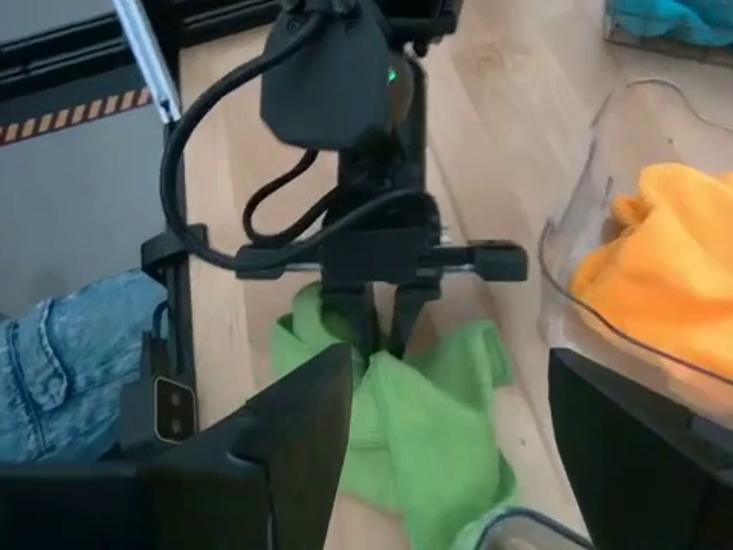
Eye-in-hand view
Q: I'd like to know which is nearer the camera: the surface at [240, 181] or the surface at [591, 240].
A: The surface at [591, 240]
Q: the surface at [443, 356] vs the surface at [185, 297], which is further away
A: The surface at [185, 297]
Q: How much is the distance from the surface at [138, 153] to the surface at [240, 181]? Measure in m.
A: About 0.121 m
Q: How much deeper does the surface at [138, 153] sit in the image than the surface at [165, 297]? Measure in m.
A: About 0.083 m
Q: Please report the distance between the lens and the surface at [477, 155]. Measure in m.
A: About 0.425 m
